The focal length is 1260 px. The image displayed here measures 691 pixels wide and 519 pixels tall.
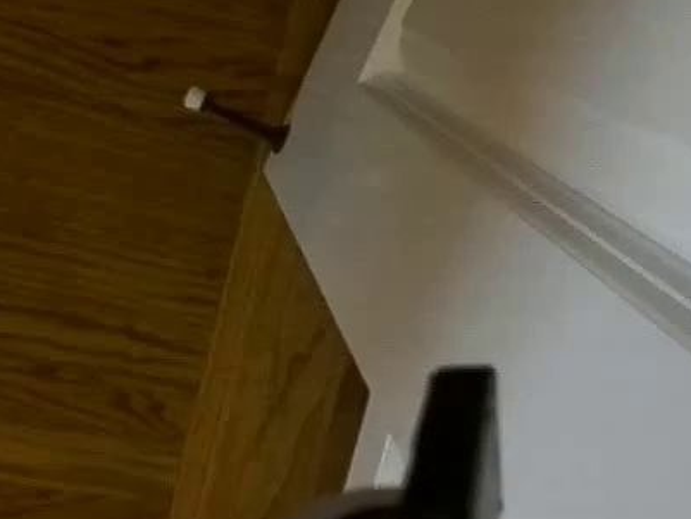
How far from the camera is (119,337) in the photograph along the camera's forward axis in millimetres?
1097

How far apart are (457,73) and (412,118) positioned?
0.175ft

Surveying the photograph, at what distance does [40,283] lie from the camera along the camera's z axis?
107.6 cm

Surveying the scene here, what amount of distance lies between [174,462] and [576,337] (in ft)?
2.599

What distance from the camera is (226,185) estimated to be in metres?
1.082

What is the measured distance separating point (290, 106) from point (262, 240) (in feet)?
0.377

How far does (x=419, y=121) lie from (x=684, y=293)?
0.365 m

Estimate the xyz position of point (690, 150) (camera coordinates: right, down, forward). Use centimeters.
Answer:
(10.0, -3.2, 36.1)

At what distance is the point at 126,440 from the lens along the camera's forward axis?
111.9 cm

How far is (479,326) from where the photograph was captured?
466 mm

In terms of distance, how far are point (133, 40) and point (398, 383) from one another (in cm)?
58.5

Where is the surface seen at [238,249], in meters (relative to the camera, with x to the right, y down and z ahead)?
(-0.084, -0.008, 1.096)

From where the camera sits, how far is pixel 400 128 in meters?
0.712

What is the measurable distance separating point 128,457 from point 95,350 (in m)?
0.099

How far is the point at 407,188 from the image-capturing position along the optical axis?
649 mm

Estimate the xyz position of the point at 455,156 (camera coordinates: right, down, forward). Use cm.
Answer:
(5.2, -4.8, 59.4)

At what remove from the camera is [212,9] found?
104.6 cm

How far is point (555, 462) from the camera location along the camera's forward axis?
364mm
